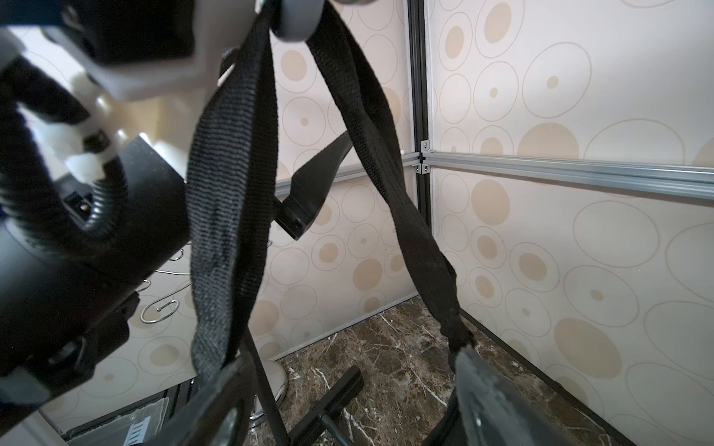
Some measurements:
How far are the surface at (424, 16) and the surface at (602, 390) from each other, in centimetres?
Best guess: 84.2 cm.
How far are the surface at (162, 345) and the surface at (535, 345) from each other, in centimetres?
Best guess: 88.0 cm.
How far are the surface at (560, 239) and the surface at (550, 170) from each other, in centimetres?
Best guess: 13.2 cm.
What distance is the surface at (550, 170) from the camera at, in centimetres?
Estimated at 42.8 cm.
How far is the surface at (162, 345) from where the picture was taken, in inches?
The camera is 23.6 in from the surface at (162, 345).
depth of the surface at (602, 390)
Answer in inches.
18.4 in from the camera.
